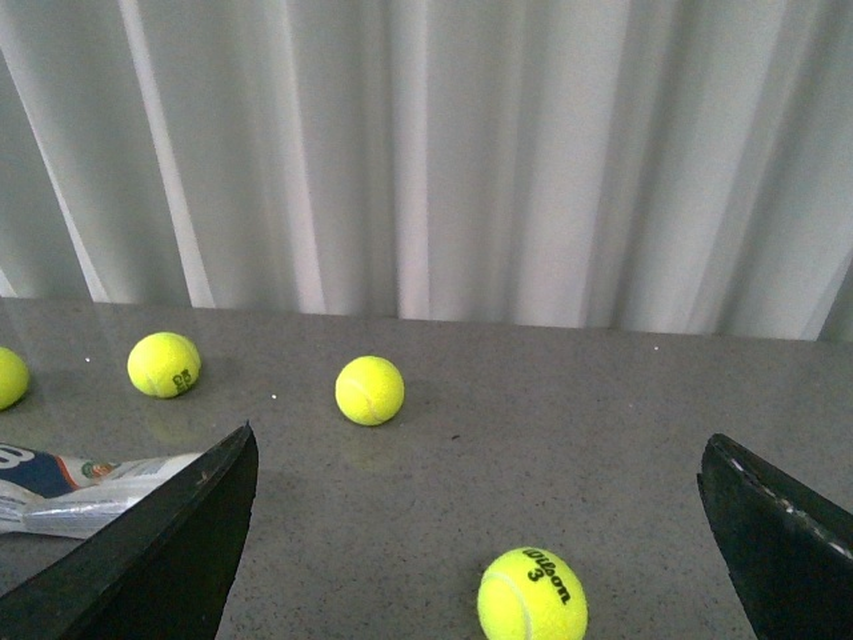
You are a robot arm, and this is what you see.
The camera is 0.343 meters above the table.
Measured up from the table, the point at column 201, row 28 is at 0.346 meters.
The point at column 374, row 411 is 0.027 meters above the table.
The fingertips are 0.274 meters off the table.
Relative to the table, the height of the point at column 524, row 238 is 0.117 meters.
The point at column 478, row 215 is 0.144 meters above the table.
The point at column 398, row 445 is 0.000 meters above the table.
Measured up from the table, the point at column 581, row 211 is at 0.160 meters.
